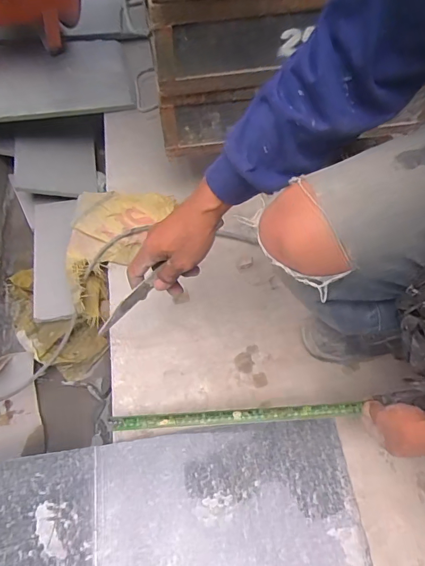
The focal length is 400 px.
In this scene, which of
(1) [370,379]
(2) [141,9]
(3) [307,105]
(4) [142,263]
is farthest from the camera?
(2) [141,9]

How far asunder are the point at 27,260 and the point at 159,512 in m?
0.726

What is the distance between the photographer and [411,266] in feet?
1.244

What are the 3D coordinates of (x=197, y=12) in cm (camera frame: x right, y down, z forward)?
(-2.0, -35.2, 52.1)

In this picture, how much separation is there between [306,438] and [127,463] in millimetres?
285

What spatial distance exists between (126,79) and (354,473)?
1.033 metres

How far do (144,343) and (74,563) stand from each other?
337mm

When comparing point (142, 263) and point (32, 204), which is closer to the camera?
point (142, 263)

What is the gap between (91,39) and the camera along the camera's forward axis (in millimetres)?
1103

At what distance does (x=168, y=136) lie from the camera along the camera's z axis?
0.709 m

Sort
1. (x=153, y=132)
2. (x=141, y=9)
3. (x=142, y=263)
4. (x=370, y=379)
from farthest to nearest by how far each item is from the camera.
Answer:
(x=153, y=132) > (x=141, y=9) > (x=370, y=379) > (x=142, y=263)

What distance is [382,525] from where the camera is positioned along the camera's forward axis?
0.610 m

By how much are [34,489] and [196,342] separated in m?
0.341

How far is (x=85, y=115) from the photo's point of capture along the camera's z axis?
1.001 meters

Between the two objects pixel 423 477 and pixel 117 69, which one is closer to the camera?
pixel 423 477

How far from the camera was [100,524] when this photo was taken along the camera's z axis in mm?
583

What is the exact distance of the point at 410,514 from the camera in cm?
61.6

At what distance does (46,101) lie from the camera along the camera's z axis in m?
0.971

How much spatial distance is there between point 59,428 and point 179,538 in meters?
0.365

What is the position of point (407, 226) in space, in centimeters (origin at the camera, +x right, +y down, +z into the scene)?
(17.7, -5.1, 36.5)

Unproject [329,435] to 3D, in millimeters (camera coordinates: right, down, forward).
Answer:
(189, 245, 645)

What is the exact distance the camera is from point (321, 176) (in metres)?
0.395

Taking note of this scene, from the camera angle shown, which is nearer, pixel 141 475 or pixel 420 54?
pixel 420 54
